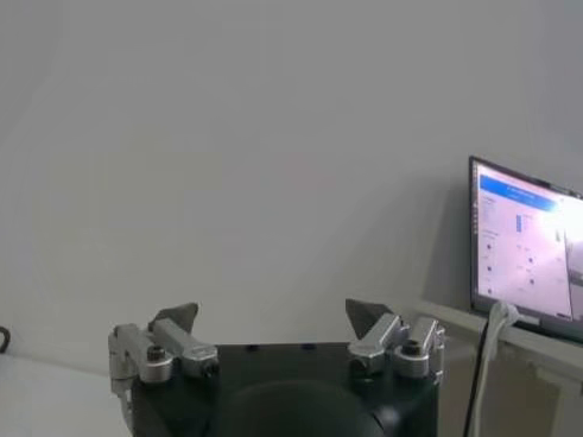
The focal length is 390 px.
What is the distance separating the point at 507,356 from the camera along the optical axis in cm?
51.7

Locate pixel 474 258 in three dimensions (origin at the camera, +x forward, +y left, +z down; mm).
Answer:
(621, -279, 61)

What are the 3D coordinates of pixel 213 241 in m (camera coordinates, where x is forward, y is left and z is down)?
(0.599, 0.121, 0.036)

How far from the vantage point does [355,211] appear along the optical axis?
0.669 metres

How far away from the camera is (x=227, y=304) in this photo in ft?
1.987

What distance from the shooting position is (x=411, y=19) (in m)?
0.701

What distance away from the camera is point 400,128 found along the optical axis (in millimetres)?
697

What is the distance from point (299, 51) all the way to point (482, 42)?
1.173 feet

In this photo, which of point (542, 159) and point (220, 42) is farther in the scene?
point (542, 159)

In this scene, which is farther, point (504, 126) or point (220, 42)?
point (504, 126)

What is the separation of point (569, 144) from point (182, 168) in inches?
29.36

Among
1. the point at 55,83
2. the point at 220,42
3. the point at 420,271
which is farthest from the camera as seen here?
the point at 420,271

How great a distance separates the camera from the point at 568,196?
75.2 cm

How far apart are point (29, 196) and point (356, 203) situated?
1.629 feet

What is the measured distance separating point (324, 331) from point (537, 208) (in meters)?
0.427

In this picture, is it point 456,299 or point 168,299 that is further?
point 456,299

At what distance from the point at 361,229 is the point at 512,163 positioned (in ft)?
1.102

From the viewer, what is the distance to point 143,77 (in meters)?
0.559

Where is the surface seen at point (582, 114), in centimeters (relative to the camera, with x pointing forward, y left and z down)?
(81.7, -57.3, -20.5)

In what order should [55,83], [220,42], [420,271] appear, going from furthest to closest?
1. [420,271]
2. [220,42]
3. [55,83]

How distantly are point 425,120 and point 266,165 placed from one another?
11.93 inches

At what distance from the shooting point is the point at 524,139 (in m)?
0.774

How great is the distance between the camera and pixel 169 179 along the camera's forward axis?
0.577 meters
